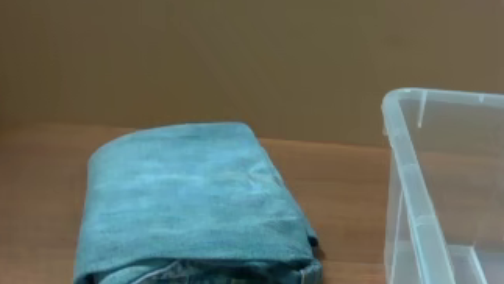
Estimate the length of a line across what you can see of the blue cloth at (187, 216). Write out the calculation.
Physical span ≈ 16.4 cm
Endpoints: (81, 227), (297, 205)
Span in the image = √((297 − 81)² + (227 − 205)²) = 217 px
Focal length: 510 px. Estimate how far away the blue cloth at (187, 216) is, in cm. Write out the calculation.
Depth = focal length × physical span ÷ span in the image = 510 × 16.4 ÷ 217 = 38.5 cm
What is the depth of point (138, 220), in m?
0.368
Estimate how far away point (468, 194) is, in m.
0.404
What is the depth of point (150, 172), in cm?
43.5
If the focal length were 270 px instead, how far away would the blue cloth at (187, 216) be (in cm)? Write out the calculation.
Depth = focal length × physical span ÷ span in the image = 270 × 16.4 ÷ 217 = 20.4 cm
